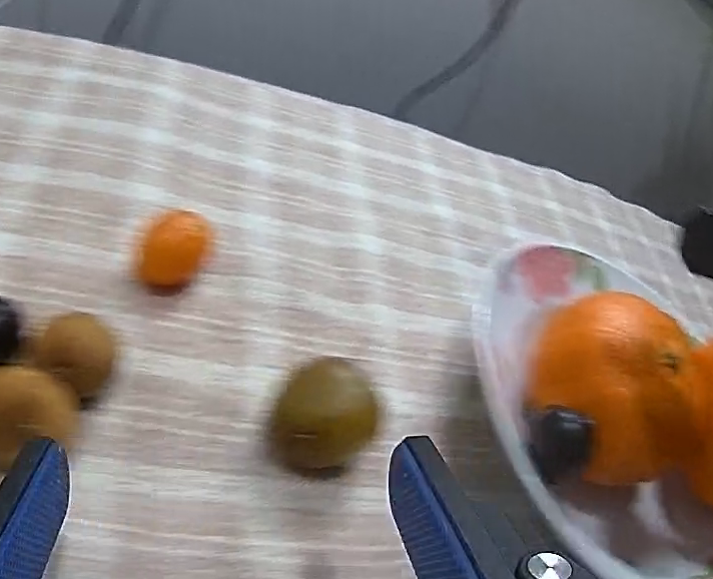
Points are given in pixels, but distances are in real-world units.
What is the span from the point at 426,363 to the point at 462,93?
0.37m

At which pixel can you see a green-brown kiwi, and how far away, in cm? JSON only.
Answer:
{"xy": [324, 416], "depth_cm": 17.0}

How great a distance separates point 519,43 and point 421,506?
49.4cm

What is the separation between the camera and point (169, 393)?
179mm

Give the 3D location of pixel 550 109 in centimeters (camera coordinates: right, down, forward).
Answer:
(19.3, -17.0, 56.1)

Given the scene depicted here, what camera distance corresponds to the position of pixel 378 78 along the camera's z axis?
20.03 inches

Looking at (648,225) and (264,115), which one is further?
(648,225)

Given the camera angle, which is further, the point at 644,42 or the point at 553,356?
the point at 644,42

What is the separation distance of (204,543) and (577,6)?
1.688ft

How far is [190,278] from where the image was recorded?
213 millimetres

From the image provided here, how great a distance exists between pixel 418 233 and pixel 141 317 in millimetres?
146

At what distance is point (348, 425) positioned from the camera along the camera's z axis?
0.17 m

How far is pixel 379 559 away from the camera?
0.560 feet

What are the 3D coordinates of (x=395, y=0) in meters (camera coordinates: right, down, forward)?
(0.039, -0.229, 0.457)

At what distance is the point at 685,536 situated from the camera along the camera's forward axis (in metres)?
0.22

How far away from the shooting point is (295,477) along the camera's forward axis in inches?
7.05

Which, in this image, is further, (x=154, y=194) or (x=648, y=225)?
(x=648, y=225)

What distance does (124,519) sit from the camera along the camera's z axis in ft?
0.48
